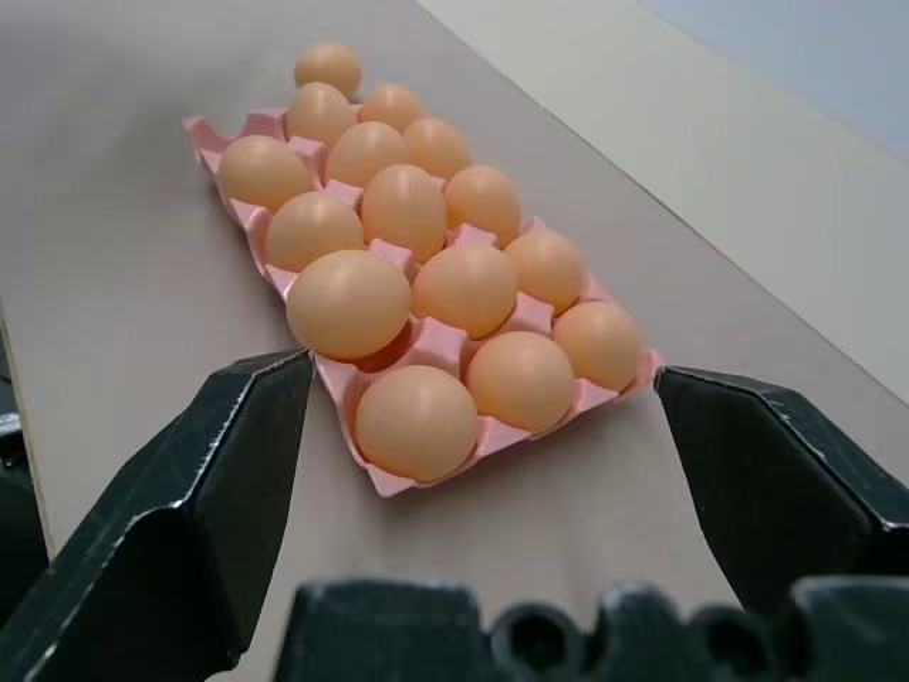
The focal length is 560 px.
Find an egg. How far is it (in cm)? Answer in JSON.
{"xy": [418, 425], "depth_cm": 17.7}
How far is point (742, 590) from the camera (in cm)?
7.7
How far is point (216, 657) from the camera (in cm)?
6.5
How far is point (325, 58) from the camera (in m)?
0.351
